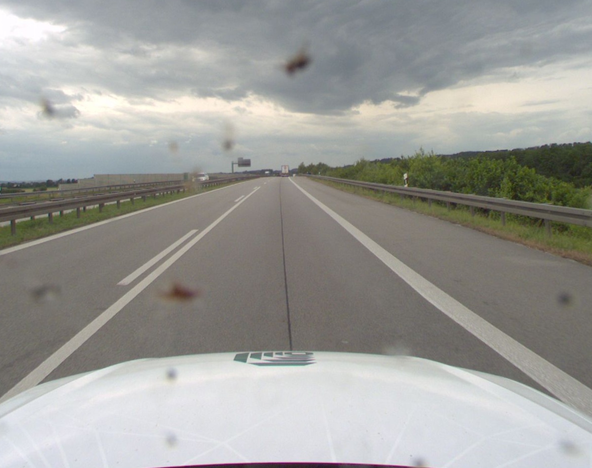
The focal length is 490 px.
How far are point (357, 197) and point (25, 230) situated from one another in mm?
17294

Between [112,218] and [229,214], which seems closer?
[112,218]

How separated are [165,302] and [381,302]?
253 cm

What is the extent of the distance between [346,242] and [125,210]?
37.0ft

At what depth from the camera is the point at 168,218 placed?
1595cm

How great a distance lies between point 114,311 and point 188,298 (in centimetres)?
87

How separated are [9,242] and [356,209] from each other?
1179cm

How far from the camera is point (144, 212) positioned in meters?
18.3

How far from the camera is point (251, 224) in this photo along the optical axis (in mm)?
13750

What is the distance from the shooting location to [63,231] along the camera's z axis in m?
12.7

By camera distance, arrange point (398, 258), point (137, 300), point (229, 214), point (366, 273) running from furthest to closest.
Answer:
point (229, 214)
point (398, 258)
point (366, 273)
point (137, 300)

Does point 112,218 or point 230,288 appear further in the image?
point 112,218

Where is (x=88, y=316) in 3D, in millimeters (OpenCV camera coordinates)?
(-2226, 854, 5235)

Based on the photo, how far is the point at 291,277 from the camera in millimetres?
7080

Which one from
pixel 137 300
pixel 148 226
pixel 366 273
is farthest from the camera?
pixel 148 226

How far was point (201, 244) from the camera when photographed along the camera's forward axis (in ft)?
33.6

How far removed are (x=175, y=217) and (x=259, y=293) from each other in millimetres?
10540

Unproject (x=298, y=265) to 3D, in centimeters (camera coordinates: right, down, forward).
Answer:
(1, 47, 800)

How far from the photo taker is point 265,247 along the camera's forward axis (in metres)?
9.84

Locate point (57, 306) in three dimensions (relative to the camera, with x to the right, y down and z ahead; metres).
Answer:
(-2.77, 0.82, 5.61)

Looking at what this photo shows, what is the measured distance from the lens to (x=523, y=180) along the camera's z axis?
2179 centimetres

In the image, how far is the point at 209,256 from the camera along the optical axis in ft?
28.9

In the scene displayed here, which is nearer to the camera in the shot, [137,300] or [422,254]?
[137,300]
